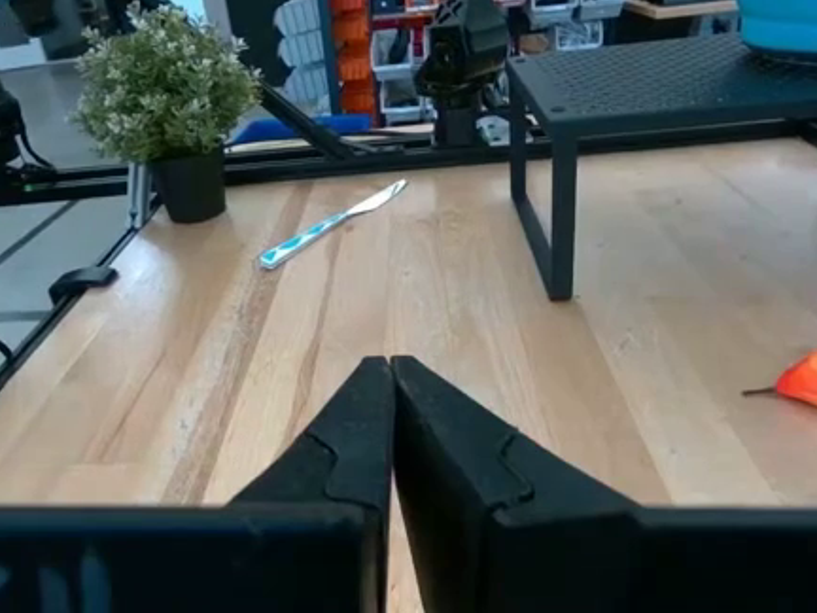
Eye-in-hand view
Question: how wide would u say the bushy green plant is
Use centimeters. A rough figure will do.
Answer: 17 cm

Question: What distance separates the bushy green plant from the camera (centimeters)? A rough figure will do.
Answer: 58 cm

